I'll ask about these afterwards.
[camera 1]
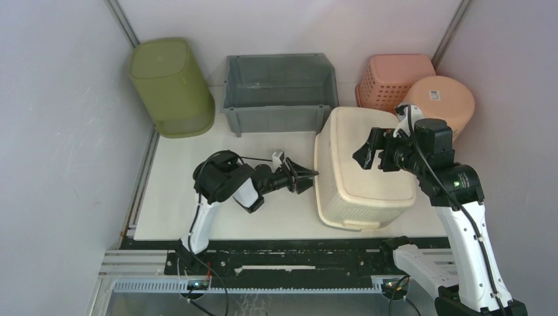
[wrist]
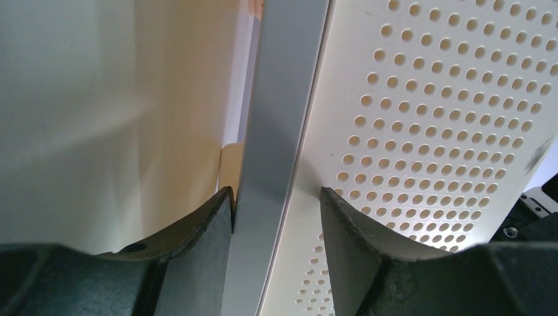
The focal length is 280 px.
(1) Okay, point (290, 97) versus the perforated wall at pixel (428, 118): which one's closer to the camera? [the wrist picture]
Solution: Point (290, 97) is nearer the lens.
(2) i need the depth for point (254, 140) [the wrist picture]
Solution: The camera is 0.117 metres from point (254, 140).
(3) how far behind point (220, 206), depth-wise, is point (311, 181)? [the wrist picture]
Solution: Depth difference is 0.027 metres.
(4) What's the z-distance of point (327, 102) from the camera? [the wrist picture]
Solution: The camera is 0.124 metres from point (327, 102).
